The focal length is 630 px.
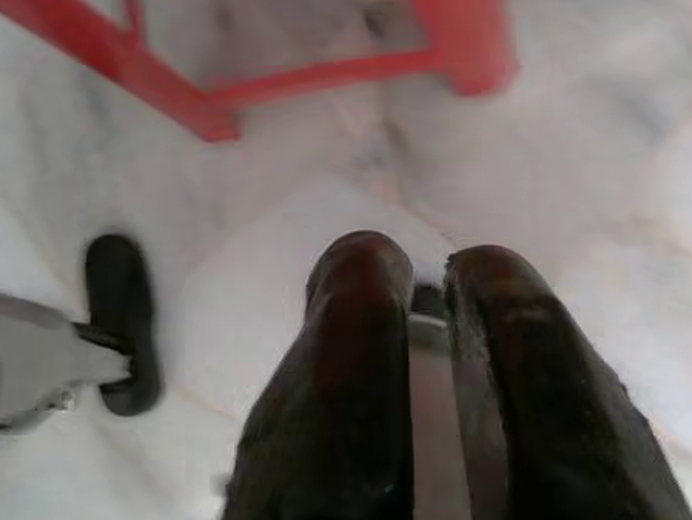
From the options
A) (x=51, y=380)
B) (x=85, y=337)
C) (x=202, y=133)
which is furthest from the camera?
(x=202, y=133)

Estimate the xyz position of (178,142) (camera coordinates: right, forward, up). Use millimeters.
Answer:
(-178, 664, 124)

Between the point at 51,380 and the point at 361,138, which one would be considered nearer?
the point at 51,380

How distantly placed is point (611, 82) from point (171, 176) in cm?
45.7

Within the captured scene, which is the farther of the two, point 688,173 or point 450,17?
point 688,173

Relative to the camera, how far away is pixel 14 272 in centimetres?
71.4

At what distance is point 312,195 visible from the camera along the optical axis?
2.108 ft

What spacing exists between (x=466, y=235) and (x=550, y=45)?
8.00 inches

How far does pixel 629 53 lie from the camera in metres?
0.58

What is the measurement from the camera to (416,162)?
62.0 centimetres

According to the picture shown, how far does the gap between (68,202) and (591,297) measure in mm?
560

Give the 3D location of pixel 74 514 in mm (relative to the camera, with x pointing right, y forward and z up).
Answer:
(-303, 726, -284)

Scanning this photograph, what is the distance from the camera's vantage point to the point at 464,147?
24.03 inches

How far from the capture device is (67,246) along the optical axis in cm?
69.8

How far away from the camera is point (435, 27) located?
0.41 metres

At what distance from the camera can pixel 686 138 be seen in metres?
0.57

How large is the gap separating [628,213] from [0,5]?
53.4cm

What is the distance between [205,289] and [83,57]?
303 millimetres

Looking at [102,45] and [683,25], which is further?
[683,25]

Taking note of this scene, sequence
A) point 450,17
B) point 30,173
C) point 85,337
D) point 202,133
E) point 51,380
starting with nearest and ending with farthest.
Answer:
point 450,17 → point 51,380 → point 85,337 → point 202,133 → point 30,173

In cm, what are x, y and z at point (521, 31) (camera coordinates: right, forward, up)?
(17.2, 59.1, 22.4)

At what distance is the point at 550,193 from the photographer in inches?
23.63

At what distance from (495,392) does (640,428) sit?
0.02 metres
